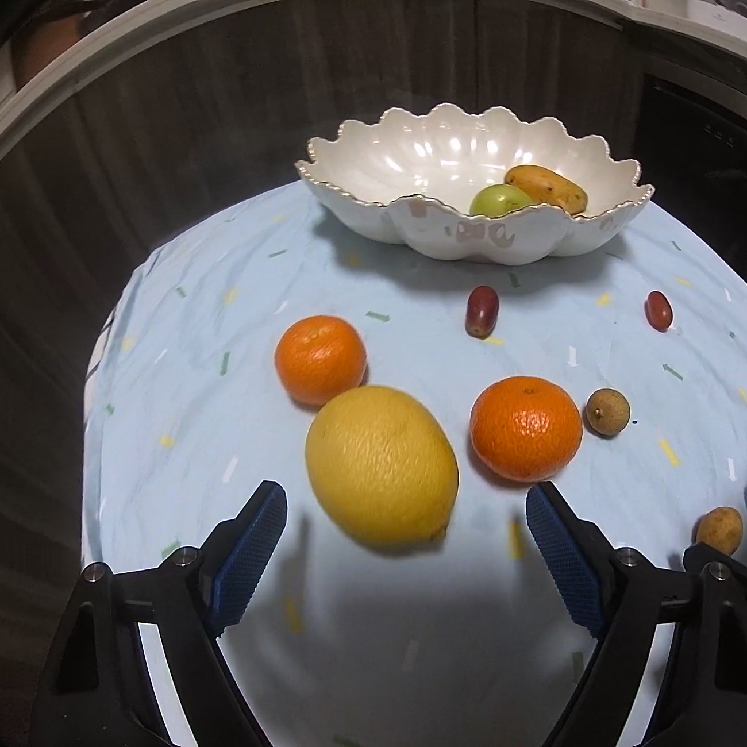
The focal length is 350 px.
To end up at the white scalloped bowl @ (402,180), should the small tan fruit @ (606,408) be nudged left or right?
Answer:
left
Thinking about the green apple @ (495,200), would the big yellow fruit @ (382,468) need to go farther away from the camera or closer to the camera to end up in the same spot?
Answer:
farther
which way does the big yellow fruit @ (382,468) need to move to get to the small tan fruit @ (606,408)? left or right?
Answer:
right
